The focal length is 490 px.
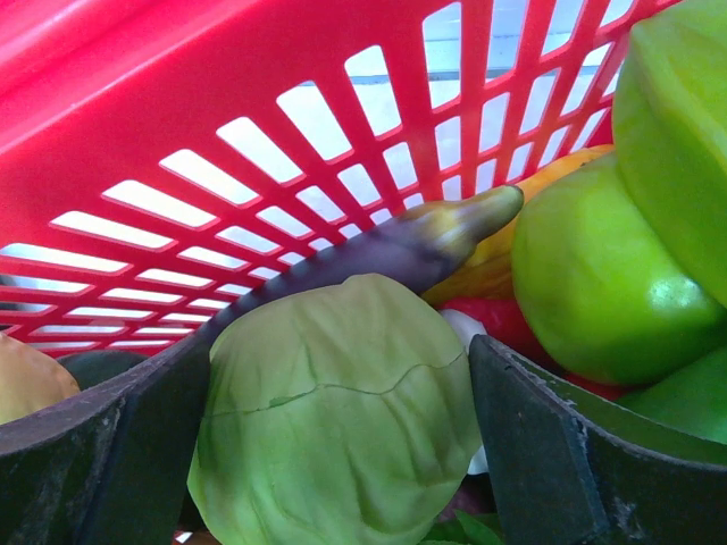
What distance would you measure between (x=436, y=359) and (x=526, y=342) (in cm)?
6.2

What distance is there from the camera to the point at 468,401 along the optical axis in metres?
0.141

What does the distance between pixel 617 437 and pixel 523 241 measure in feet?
0.327

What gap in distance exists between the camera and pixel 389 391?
12.5 centimetres

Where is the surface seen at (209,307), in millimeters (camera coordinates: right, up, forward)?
(-69, -15, 218)

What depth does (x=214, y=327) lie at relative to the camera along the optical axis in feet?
0.709

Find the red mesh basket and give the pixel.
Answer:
[98, 126]

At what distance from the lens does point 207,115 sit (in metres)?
0.095

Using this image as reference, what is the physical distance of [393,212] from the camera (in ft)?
0.631

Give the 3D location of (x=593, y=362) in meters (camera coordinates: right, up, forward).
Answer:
(0.072, -0.028, 0.154)

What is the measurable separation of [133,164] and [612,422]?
10.3 cm

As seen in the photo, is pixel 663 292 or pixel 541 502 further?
pixel 663 292

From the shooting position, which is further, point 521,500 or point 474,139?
point 474,139

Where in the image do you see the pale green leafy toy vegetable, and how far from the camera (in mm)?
(336, 444), 118 mm

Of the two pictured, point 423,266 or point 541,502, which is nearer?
point 541,502

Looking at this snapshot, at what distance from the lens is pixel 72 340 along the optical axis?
0.602 ft

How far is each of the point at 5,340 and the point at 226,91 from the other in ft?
0.287

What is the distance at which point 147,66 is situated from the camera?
0.254 ft

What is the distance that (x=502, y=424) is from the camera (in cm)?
11.8
